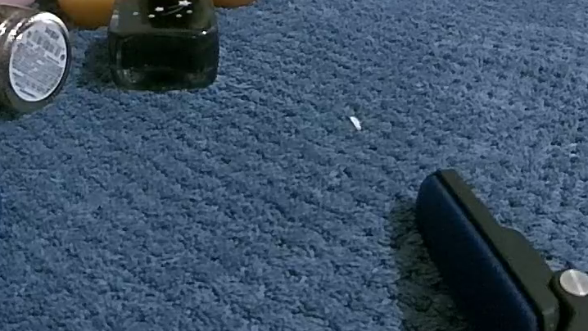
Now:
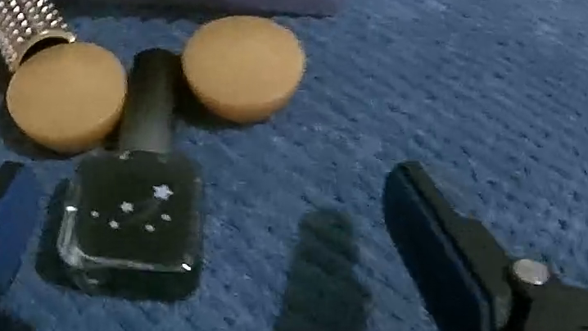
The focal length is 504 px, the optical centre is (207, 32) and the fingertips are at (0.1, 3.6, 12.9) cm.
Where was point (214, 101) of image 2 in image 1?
out of view
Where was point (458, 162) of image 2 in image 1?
[401, 19]
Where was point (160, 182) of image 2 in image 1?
out of view
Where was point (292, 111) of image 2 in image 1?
out of view
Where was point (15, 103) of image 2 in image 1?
out of view
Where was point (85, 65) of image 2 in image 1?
out of view
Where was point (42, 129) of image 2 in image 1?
out of view
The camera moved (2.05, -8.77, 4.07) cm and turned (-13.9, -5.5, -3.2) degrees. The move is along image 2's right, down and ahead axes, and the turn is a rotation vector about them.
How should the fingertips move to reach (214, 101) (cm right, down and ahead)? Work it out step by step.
Match in image 1: out of view, so can't triangulate
Depth by eye ≈ 14.6 cm
Right of the camera = (x − centre x) × depth ÷ focal length = (214 − 207) × 14.6 ÷ 504 = 0.2 cm
Down from the camera = (y − centre y) × depth ÷ focal length = (101 − 32) × 14.6 ÷ 504 = 2.0 cm
From the fingertips = (right, down, depth) − fingertips = (0.2, 2.0, 14.6) − (0.1, 3.6, 12.9) = (0.1, -1.6, 1.7) cm
If I closed now, would that point be between the fingertips? no
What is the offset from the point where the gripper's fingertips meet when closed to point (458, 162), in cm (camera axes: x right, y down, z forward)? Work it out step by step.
Match in image 1: (401, 19)
Lens distortion: noticeable, but triangulation still works here
Corrected for the turn = (401, 19) rotated by (13.9, 5.5, 3.2) degrees = (471, -97)
Shift in y = -97 − 162 = -259 px
Pixels from centre = -97 − 32 = -129 px
Depth = (focal length × move down − pixels from centre × move ahead) ÷ shift = (504 × (-8.77) − (-129) × 4.07) ÷ (-259) = (-4420.08 − (-525.03)) ÷ (-259) = -3895.05 ÷ (-259) = 15.0 cm
Right of the camera ≈ 8.4 cm
Down from the camera ≈ 4.4 cm
From the fingertips = (right, down, depth) − fingertips = (8.4, 4.4, 15.0) − (0.1, 3.6, 12.9) = (8.3, 0.8, 2.1) cm
If I closed now, would that point be between the fingertips? no
